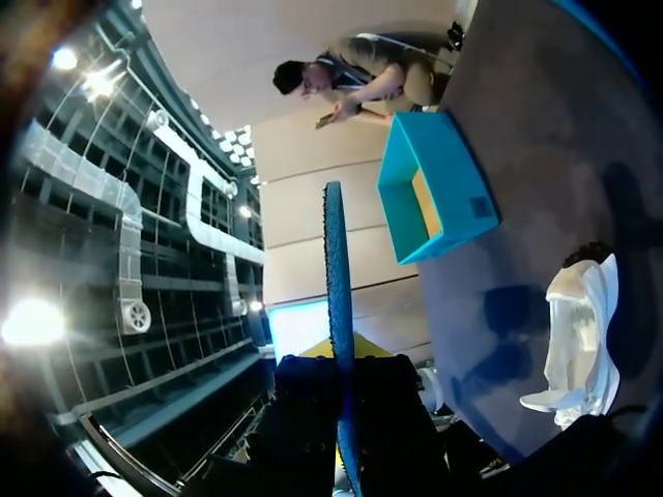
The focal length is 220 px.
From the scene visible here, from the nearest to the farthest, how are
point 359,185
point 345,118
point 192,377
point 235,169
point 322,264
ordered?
1. point 345,118
2. point 322,264
3. point 359,185
4. point 192,377
5. point 235,169

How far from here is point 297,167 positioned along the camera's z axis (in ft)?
7.705

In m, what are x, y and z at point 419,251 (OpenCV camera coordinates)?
(0.167, -0.008, 0.483)

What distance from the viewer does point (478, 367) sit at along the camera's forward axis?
489 mm

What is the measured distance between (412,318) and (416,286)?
31.9 centimetres

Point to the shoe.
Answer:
(580, 331)

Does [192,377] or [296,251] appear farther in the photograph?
[192,377]

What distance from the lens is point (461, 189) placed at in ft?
1.190

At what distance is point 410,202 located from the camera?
2.438ft

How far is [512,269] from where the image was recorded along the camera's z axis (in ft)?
1.107

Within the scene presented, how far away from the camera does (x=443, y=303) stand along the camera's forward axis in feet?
2.312

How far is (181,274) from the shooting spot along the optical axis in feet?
14.167

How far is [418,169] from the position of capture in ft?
2.189

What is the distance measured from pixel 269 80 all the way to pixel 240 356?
6985mm

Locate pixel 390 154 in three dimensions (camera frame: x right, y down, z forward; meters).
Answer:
(0.124, -0.284, 0.567)

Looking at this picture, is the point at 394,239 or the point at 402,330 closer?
the point at 394,239

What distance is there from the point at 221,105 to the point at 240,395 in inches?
288.29

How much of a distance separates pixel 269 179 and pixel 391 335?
2168 millimetres
